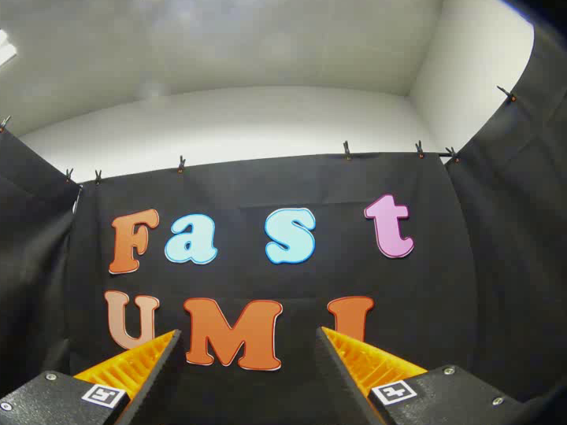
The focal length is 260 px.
<question>the depth at the surface at 281,52?</question>
<answer>About 197.4 centimetres.</answer>
<question>Give the depth of the surface at 372,284 relative to the camera.</question>
<answer>About 81.9 centimetres.</answer>
<question>Figure out whether the surface at 284,163 or the surface at 303,116 is nearer the camera.</question>
<answer>The surface at 284,163.</answer>
<question>Estimate depth: the surface at 216,202.</question>
<answer>About 102.1 centimetres.</answer>
